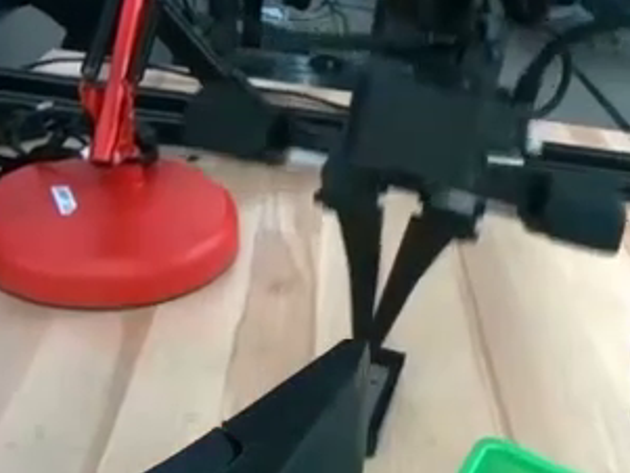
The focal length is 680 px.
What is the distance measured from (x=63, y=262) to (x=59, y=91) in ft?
0.856

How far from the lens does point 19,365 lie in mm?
356

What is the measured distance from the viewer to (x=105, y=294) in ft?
1.281

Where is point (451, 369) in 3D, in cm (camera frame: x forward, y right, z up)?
(37.2, 7.6, -7.4)

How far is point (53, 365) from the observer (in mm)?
358

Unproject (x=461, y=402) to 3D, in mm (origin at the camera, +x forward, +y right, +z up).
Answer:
(352, 77, -88)

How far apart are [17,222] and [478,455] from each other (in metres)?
0.291

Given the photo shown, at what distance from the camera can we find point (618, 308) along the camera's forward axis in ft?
1.430

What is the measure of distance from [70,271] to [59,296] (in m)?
0.014

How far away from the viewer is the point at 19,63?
62.9 cm

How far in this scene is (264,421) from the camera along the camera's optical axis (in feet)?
0.258

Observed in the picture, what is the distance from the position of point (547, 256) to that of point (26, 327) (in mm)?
336

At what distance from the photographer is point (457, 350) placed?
38.7cm

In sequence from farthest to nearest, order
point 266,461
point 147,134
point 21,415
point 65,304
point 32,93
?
point 32,93
point 147,134
point 65,304
point 21,415
point 266,461

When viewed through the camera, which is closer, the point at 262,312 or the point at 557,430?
the point at 557,430

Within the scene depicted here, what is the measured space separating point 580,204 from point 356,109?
10.4 cm

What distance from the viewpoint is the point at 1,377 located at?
13.69 inches

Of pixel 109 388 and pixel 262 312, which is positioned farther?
pixel 262 312

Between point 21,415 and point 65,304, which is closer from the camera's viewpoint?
point 21,415

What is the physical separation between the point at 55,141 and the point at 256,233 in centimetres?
15.0

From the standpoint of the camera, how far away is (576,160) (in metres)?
0.618

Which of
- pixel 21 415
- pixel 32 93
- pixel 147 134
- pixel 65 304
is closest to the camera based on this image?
pixel 21 415

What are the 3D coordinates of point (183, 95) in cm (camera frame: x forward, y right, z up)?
(62.1, -10.8, 12.0)
